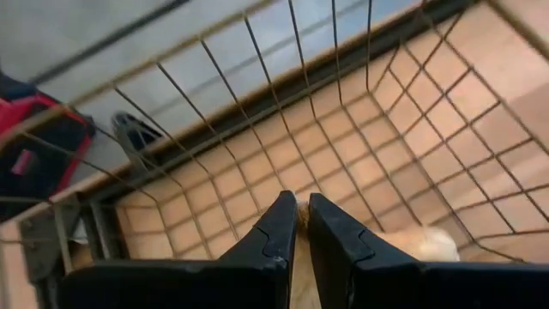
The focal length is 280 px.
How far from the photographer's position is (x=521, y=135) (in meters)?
0.233

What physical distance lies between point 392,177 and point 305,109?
10.1cm

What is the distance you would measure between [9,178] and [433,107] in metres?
1.167

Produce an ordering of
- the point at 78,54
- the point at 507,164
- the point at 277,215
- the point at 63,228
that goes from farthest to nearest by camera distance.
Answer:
the point at 78,54 → the point at 63,228 → the point at 507,164 → the point at 277,215

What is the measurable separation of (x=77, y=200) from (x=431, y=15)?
379mm

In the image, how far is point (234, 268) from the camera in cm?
3.5

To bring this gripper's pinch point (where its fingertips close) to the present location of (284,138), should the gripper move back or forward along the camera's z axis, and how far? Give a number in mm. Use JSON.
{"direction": "forward", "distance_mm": 156}

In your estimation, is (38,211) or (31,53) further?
(31,53)

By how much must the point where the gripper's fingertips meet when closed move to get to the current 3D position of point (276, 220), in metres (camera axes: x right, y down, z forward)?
(-0.010, -0.001, -0.031)

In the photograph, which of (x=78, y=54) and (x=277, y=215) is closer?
(x=277, y=215)

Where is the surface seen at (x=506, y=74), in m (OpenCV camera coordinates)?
(0.208, -0.075, 0.249)

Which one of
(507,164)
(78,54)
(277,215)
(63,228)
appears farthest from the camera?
(78,54)

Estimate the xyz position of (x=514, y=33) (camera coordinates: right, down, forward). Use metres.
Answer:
(0.222, -0.115, 0.258)

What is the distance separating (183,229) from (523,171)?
29.6cm

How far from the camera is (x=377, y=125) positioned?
0.255 meters

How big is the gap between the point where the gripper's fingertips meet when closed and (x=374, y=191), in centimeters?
15.0

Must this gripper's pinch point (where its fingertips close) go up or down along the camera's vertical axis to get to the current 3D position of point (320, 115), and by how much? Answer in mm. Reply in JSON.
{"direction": "up", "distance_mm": 59}

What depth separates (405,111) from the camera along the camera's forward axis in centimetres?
25.4

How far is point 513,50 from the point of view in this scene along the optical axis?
0.253m

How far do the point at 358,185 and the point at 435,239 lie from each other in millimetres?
73

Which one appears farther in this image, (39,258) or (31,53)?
(31,53)

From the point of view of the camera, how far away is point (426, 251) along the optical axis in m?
0.189

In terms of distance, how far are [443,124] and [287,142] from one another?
14.1 centimetres

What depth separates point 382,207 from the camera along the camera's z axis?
235 mm

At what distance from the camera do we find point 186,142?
0.876 ft

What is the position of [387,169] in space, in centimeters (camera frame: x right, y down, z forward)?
(9.7, 1.1, 24.3)

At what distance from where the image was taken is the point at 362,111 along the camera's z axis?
0.261m
